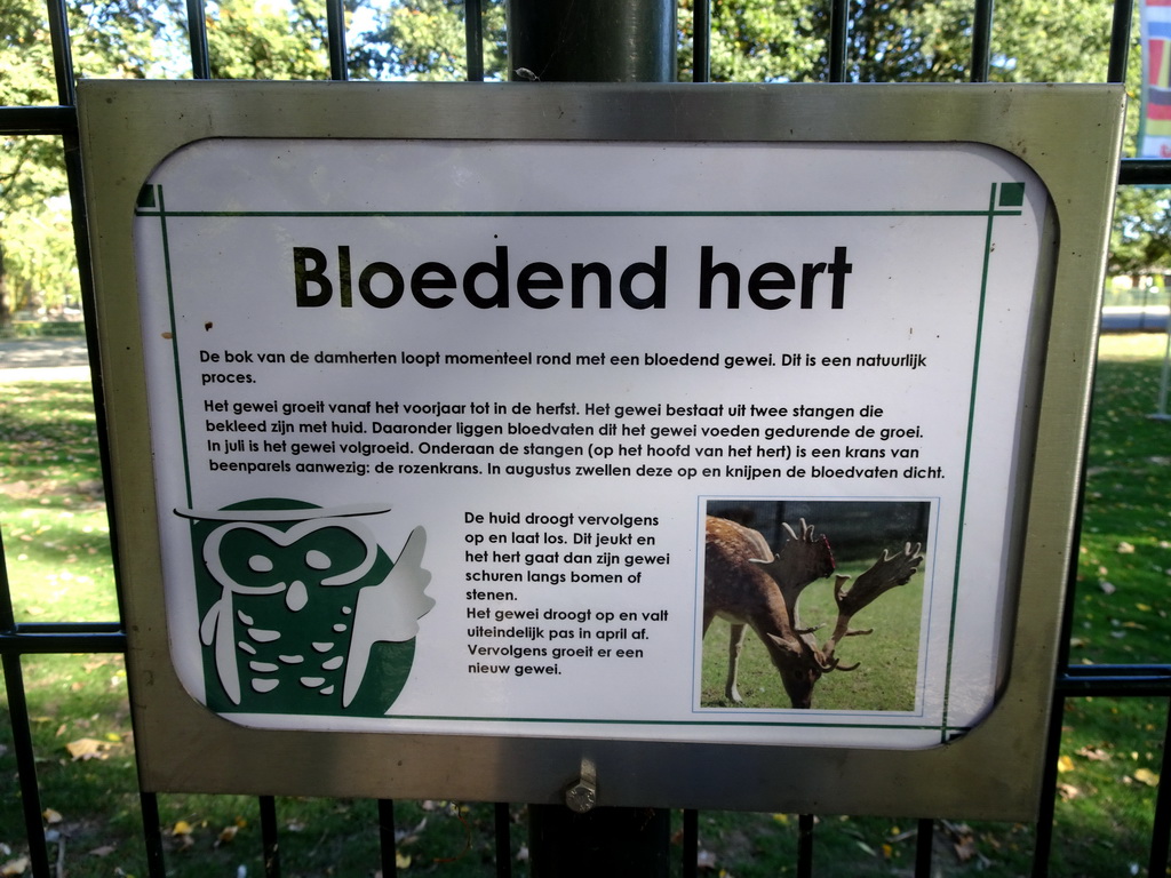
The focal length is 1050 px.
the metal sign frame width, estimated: 310 millimeters
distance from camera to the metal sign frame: 318 millimeters
